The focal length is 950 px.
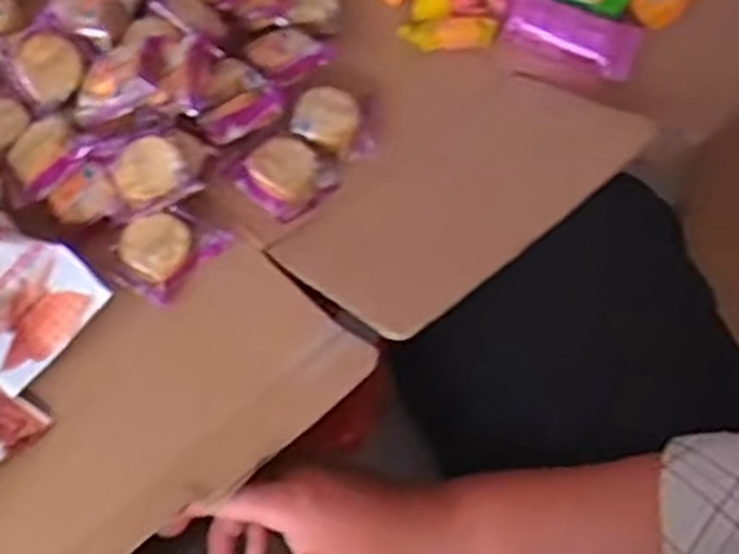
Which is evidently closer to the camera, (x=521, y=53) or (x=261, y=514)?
(x=261, y=514)

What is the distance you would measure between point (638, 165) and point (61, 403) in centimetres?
37.5

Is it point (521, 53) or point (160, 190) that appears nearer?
point (160, 190)

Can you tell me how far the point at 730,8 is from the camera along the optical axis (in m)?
0.717

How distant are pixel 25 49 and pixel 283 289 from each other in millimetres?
215

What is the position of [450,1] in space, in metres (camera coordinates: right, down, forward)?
(0.052, -0.185, 0.653)

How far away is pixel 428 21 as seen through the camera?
0.643 metres

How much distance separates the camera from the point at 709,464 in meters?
0.481

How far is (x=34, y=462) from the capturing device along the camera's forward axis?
481 mm

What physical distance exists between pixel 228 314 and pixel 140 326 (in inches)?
1.96

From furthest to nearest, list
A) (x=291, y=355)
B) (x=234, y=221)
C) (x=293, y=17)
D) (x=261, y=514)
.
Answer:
1. (x=293, y=17)
2. (x=234, y=221)
3. (x=291, y=355)
4. (x=261, y=514)

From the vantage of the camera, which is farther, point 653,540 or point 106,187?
point 106,187

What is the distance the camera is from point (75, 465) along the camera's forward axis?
48.3 centimetres

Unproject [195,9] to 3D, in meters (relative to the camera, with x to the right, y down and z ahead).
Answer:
(-0.112, -0.172, 0.600)

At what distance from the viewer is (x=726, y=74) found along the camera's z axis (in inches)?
29.46

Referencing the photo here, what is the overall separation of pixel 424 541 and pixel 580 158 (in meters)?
0.281

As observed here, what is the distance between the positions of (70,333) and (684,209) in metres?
0.409

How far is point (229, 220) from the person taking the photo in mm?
565

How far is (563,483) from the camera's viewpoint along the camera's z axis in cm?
49.7

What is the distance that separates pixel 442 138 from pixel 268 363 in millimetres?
209

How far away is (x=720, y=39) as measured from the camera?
0.728 m

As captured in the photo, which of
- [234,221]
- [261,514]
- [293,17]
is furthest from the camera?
[293,17]

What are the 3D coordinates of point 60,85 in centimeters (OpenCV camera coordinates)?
(-18.6, -11.6, 55.1)
